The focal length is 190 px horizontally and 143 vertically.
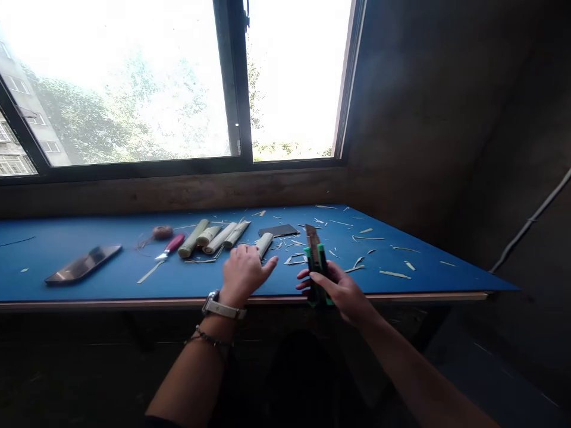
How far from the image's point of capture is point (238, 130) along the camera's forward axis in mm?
764

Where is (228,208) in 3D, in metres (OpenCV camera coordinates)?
(-0.285, -0.036, 0.890)

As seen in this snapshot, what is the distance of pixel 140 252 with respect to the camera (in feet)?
1.425

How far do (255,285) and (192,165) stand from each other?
0.763m

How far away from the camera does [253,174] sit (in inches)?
33.92

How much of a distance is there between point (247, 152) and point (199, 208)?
41.9cm

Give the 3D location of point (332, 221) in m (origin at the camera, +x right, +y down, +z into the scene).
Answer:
(0.161, 0.034, 0.724)

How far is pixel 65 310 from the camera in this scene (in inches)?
11.15

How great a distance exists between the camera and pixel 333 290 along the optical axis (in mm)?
280

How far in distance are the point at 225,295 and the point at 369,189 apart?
884 mm

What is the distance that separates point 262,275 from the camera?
0.992 ft

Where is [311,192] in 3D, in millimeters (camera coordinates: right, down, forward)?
(116, -133, 937)

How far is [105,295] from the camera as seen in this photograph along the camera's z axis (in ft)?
0.958

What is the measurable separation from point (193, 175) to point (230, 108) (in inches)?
15.44

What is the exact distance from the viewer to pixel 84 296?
0.947 feet

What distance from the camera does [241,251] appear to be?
0.340m

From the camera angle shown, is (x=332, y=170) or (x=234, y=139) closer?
(x=234, y=139)

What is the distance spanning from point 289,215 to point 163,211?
2.053ft

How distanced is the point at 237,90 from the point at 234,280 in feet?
2.795
